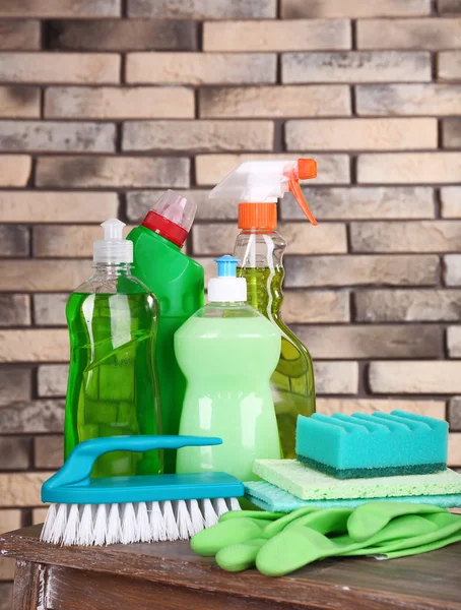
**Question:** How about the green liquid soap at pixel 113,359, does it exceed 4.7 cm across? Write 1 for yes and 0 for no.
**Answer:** 1

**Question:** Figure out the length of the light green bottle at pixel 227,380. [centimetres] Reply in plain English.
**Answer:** In the real world, the longest dimension of the light green bottle at pixel 227,380 is about 17.7 cm.

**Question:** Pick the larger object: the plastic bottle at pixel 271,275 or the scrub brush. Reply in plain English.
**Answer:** Taking the plastic bottle at pixel 271,275 and the scrub brush at their real sizes, the bigger is the plastic bottle.

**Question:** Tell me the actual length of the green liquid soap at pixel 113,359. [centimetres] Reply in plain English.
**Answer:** The maximum extent of the green liquid soap at pixel 113,359 is roughly 20.9 cm.

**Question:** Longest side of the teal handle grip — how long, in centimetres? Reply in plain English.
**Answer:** The estimated length of the teal handle grip is 13.2 cm.

